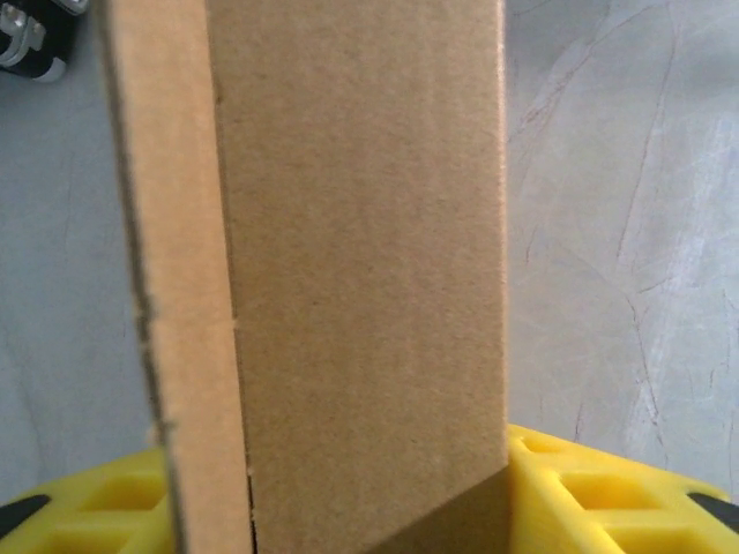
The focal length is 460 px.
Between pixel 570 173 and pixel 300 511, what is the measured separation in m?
0.192

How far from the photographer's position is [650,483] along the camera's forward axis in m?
0.066

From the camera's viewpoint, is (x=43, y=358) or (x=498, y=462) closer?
(x=498, y=462)

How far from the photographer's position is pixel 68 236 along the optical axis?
25.9cm

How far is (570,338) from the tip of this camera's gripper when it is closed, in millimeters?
146

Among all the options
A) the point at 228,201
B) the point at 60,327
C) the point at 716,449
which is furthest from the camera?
the point at 60,327

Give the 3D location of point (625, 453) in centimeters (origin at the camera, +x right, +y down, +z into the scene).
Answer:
(11.7, 7.8, 20.0)

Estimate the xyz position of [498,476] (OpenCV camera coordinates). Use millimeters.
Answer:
(21, 31, 70)

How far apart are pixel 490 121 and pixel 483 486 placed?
0.178 ft

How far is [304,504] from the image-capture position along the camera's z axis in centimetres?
6.5

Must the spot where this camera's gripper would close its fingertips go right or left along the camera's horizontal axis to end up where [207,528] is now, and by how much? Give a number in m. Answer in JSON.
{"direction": "left", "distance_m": 0.021}

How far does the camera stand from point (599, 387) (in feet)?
0.663

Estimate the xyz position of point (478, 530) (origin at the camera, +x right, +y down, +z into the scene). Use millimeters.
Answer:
(18, 40, 71)

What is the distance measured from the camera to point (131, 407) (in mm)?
249

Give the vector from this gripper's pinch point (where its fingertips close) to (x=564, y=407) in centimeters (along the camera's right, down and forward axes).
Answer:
(9.1, 2.4, 11.2)

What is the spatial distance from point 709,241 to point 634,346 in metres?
0.055

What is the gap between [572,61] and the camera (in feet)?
0.673

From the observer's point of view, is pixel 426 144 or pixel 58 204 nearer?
pixel 426 144

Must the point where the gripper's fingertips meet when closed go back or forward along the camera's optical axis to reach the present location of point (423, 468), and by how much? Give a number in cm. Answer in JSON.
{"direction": "back", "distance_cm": 2.5}

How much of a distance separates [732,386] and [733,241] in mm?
62

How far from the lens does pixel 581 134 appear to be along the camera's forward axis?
0.204 meters

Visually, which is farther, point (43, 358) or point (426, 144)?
point (43, 358)

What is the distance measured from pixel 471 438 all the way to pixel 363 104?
51 millimetres

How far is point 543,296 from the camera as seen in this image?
0.207 meters

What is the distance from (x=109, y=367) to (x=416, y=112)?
0.254m

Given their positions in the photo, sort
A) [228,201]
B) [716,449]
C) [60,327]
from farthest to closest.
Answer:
1. [60,327]
2. [716,449]
3. [228,201]

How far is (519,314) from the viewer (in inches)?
8.24
